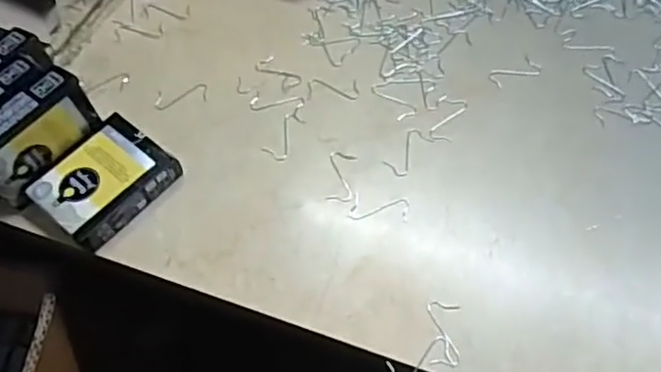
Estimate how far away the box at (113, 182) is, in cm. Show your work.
Endpoints: (57, 224), (152, 139)
Physical size ≈ 7.7 cm
Size in the image = √((152 - 57)² + (224 - 139)²) = 127 px
Focal length ≈ 610 px
Distance = focal length × physical size / size in the image = 610 × 7.7 / 127 = 37.0 cm
